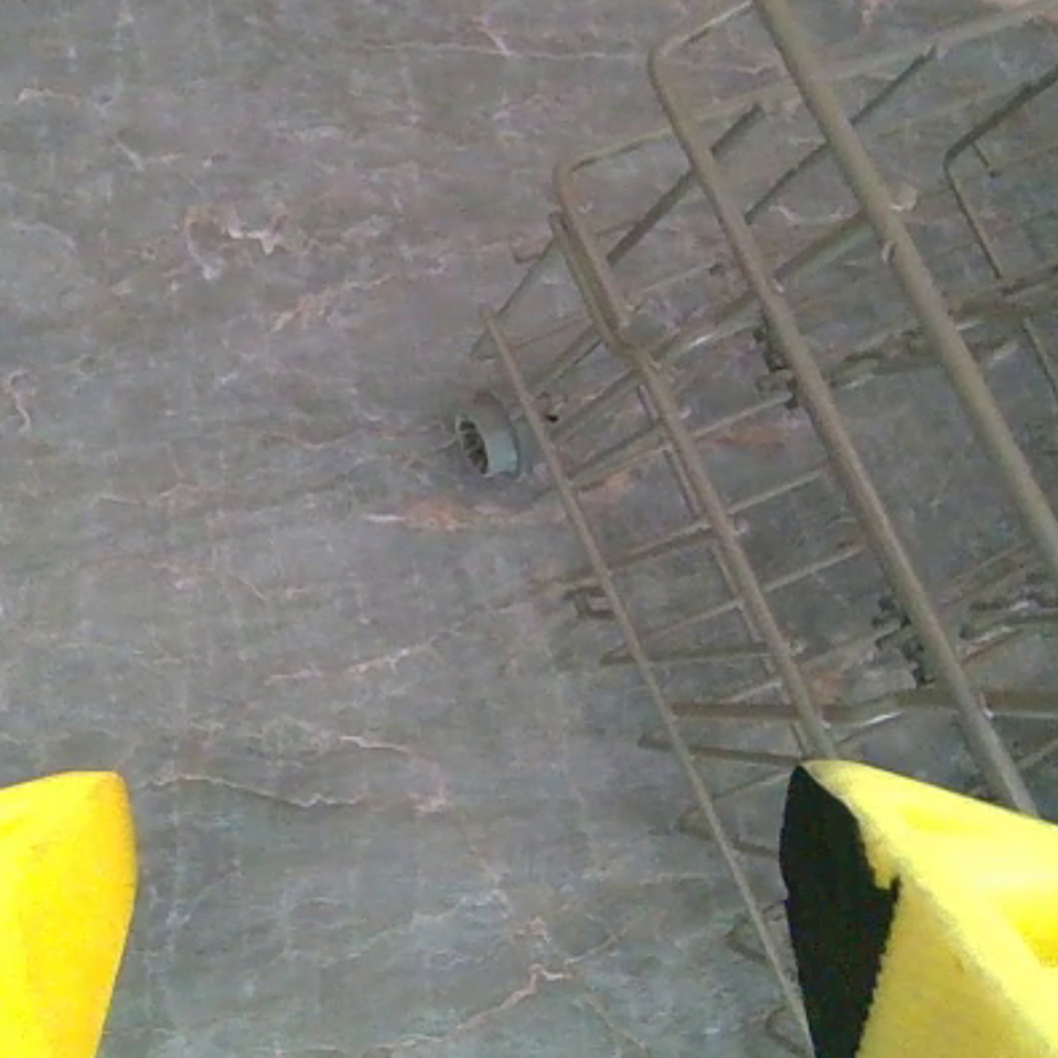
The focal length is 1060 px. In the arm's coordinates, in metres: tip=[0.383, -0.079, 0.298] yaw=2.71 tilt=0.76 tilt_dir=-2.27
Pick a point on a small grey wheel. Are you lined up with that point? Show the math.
Small grey wheel: at (491, 440)
Going straight down, the gripper lands at: (260, 757)
Gap right in the picture ~ 0.073 m
Gap up in the picture ~ 0.106 m
Picture right, in the arm's axes = (cos(yaw), sin(yaw)) = (cos(2.71), sin(2.71)) = (-0.908, 0.418)
Picture up, in the arm's axes = (-sin(yaw), cos(yaw)) = (-0.418, -0.908)
Move = gap right * picture right + gap up * picture up = 0.073 * (-0.908, 0.418) + 0.106 * (-0.418, -0.908) = (-0.111, -0.066) m
Goal = tip + move = (0.383, -0.079) + (-0.111, -0.066) = (0.272, -0.145) m
Distance to move = sqrt((-0.111)**2 + (-0.066)**2) = 0.129 m
Lined up (within 0.02 m)? 0.129 >= 0.02, so no
